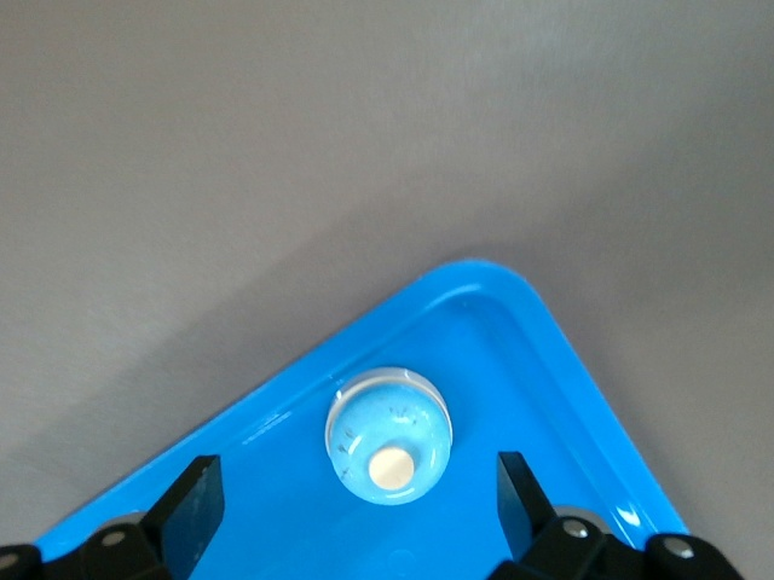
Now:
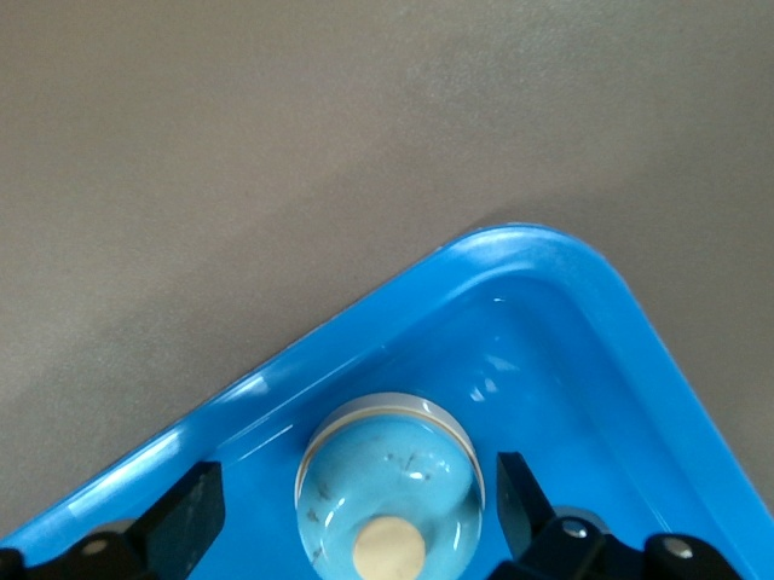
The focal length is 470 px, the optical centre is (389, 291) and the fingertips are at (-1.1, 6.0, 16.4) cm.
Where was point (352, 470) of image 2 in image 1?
[367, 419]
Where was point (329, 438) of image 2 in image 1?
[351, 398]
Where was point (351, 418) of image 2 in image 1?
[364, 386]
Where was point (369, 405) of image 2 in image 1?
[376, 378]
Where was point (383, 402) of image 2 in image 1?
[386, 376]
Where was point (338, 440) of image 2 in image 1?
[356, 400]
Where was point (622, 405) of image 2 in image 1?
[542, 376]
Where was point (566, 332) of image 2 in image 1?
[508, 328]
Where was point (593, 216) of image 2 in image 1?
[522, 253]
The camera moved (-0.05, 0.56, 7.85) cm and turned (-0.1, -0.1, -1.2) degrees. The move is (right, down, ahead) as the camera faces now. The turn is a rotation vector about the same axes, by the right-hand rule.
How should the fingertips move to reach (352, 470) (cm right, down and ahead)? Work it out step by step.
Same point in image 1: (367, 419)
Lens distortion: small
With the camera's turn undone = (367, 419) rotated by (0.1, 0.1, 1.2) degrees = (365, 418)
Shift in y = 418 - 470 = -52 px
Pixels from centre = 418 - 291 = 127 px
Depth = (focal length * move down - pixels from centre * move ahead) / shift = (470 * 0.56 - 127 * 7.85) / (-52) = (263.2 - 996.95) / (-52) = -733.75 / (-52) = 14.1 cm
Right of the camera = (x - centre x) * depth / focal length = (352 - 389) * 14.1 / 470 = -1.1 cm
Down from the camera = (y - centre y) * depth / focal length = (470 - 291) * 14.1 / 470 = 5.4 cm
From the fingertips = (right, down, depth) - fingertips = (-1.1, 5.4, 14.1) - (-1.1, 6.0, 16.4) = (0.0, -0.6, -2.3) cm
Would closing now pinch that exact spot? yes
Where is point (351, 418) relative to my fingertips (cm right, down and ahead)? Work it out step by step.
Same point in image 1: (364, 386)
Lens distortion: small
With the camera's turn undone = (364, 386) rotated by (0.1, 0.1, 1.2) degrees = (363, 385)
Shift in y = 385 - 418 = -33 px
Pixels from centre = 385 - 291 = 94 px
Depth = (focal length * move down - pixels from centre * move ahead) / shift = (470 * 0.56 - 94 * 7.85) / (-33) = (263.2 - 737.9) / (-33) = -474.7 / (-33) = 14.4 cm
Right of the camera = (x - centre x) * depth / focal length = (351 - 389) * 14.4 / 470 = -1.2 cm
Down from the camera = (y - centre y) * depth / focal length = (418 - 291) * 14.4 / 470 = 3.9 cm
From the fingertips = (right, down, depth) - fingertips = (-1.2, 3.9, 14.4) - (-1.1, 6.0, 16.4) = (-0.1, -2.1, -2.0) cm
Would closing now pinch that exact spot? no
